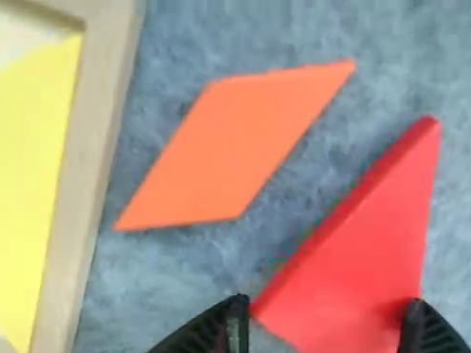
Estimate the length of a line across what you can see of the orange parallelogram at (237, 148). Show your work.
Actual size ≈ 2.5 cm
Endpoints: (189, 110), (271, 175)
Size in pixels = √((271 − 189)² + (175 − 110)²) = 105 px
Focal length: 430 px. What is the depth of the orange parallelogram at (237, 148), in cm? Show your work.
Depth = focal length × actual size / size in pixels = 430 × 2.5 / 105 = 10.2 cm
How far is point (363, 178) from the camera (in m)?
0.12
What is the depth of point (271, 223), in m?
0.12
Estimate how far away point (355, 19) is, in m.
0.10
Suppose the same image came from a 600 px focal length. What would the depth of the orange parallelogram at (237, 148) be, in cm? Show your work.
Depth = focal length × actual size / size in pixels = 600 × 2.5 / 105 = 14.3 cm
